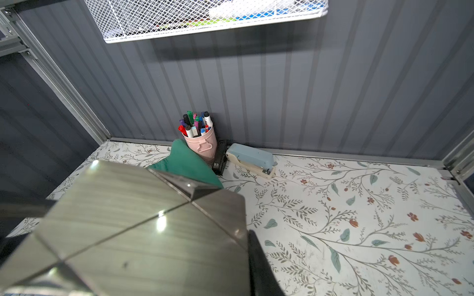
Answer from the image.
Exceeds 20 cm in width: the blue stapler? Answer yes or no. no
